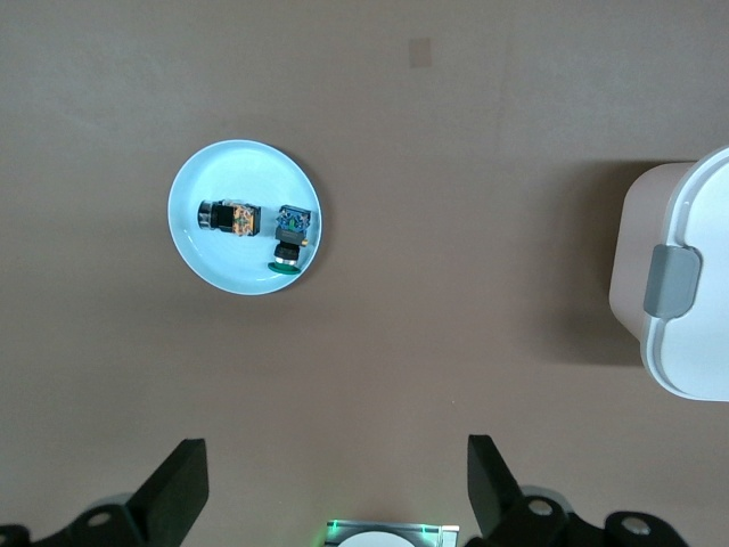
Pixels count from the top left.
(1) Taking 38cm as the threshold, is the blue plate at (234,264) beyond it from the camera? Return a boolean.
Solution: true
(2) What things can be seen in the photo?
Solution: A light blue plate, two small switch-like parts, a white lidded container and black gripper fingers.
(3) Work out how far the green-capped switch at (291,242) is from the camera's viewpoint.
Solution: Somewhere near 51.3cm.
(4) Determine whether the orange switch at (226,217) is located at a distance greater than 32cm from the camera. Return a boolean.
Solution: true
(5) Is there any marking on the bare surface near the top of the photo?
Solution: Yes, there is a small, faint brownish square patch.
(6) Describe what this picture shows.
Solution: Seen from above, a light blue plate holding two small switch-like parts sits on a plain greyish-brown surface, with a white lidded container partly in view on the right and black gripper fingers at the bottom.
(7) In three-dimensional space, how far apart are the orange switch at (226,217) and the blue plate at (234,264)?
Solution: About 7.0cm apart.
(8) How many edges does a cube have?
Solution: A cube has 12 edges.
